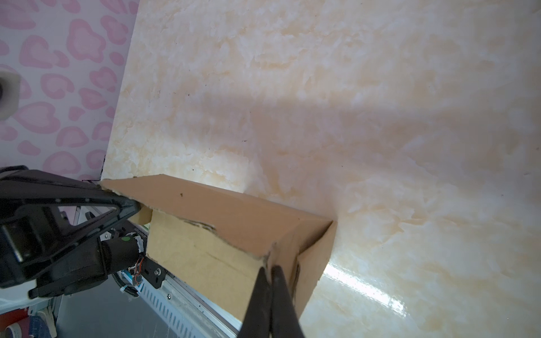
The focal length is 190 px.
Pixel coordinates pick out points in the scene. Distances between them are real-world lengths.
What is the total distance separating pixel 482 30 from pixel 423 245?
225 mm

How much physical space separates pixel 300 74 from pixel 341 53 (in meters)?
0.060

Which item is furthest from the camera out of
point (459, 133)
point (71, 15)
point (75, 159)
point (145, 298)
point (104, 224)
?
point (75, 159)

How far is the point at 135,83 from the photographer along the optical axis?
0.478 m

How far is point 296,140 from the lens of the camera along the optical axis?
0.931ft

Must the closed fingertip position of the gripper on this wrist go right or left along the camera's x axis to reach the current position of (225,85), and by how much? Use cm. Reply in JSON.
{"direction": "left", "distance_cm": 8.0}

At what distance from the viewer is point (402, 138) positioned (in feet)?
0.741

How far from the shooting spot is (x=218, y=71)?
14.11 inches

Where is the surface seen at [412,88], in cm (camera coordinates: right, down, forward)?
(17.0, -9.1, 22.4)

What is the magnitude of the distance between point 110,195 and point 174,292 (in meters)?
0.304

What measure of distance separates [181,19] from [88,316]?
28.99 inches

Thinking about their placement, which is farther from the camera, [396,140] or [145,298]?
[145,298]

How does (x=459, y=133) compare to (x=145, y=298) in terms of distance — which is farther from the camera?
(x=145, y=298)

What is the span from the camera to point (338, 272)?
0.248 meters

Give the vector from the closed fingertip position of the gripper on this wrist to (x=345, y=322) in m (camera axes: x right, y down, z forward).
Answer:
(0.099, 0.132, 0.147)

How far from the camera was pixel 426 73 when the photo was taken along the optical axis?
219 mm

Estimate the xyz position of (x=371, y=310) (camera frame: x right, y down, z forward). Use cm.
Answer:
(12.4, 16.0, 23.0)

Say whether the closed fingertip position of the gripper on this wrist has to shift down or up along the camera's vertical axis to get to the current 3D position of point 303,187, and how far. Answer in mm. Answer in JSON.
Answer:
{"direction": "up", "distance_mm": 27}

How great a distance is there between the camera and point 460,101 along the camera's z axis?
205 millimetres

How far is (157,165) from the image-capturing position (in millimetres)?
421

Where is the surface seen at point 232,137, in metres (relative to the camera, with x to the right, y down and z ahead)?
(-0.065, -0.054, 0.336)

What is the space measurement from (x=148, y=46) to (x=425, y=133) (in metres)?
0.584

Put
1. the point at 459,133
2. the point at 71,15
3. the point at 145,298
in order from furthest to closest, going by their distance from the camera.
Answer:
1. the point at 71,15
2. the point at 145,298
3. the point at 459,133

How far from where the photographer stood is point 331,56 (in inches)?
10.55

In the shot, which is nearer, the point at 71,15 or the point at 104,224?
the point at 104,224

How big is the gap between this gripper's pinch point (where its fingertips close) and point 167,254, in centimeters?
10.3

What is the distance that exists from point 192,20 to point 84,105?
394mm
